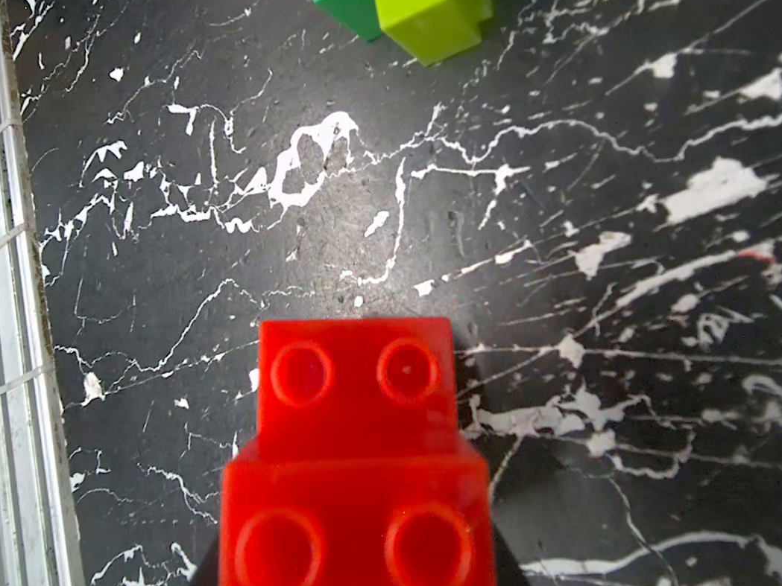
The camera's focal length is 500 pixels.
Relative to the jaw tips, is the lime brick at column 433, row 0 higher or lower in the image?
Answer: higher
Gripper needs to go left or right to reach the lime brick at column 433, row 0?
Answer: right
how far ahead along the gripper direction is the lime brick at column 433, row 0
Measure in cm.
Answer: ~7.2 centimeters
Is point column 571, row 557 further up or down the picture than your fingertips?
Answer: down
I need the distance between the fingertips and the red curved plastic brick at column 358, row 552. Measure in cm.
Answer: ~4.4 centimeters
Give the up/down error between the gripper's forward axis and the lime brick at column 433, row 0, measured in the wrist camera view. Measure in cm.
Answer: 7.8 centimeters up
